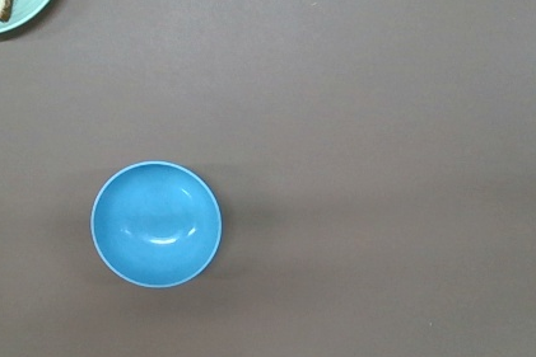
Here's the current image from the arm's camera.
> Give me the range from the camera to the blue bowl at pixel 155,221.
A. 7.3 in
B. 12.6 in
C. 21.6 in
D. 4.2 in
C.
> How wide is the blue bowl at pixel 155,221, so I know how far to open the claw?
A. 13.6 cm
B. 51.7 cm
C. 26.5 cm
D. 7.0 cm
A.
